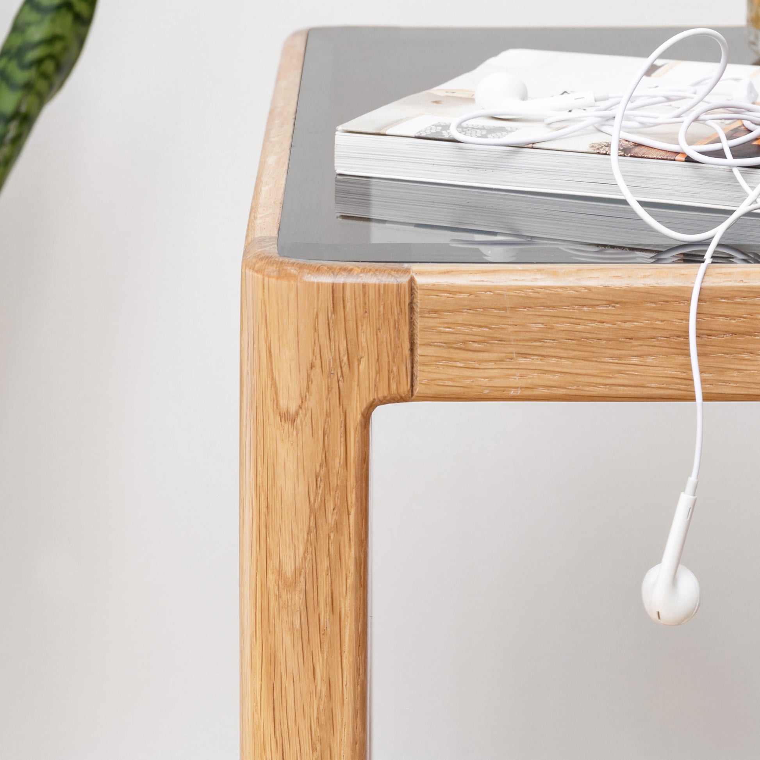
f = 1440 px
What distance separates point x=680, y=278 from the camera?
Answer: Approx. 0.356 metres.
Distance of the white earbud at x=672, y=575 from the lens?
Answer: Approx. 0.367 metres.
Is point x=627, y=292 nearer than 0.2 metres to the camera or not? Return a boolean.
Answer: False
Calculate the distance from point x=627, y=292 to the white earbud at x=672, y=575.
Answer: Approx. 0.073 metres.
How far does point x=587, y=122 lie from the point of view of this shot?
Answer: Approx. 0.422 metres.
